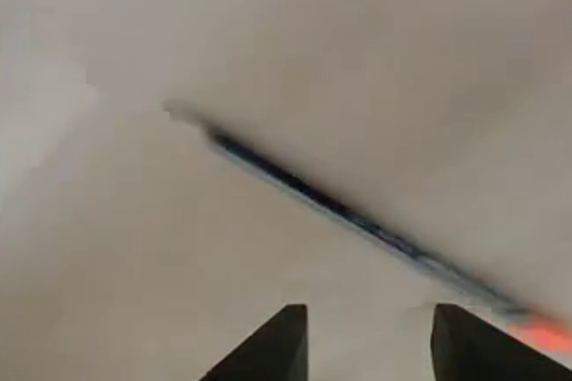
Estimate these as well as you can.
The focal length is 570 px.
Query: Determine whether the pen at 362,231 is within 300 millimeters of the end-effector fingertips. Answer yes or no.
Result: Yes
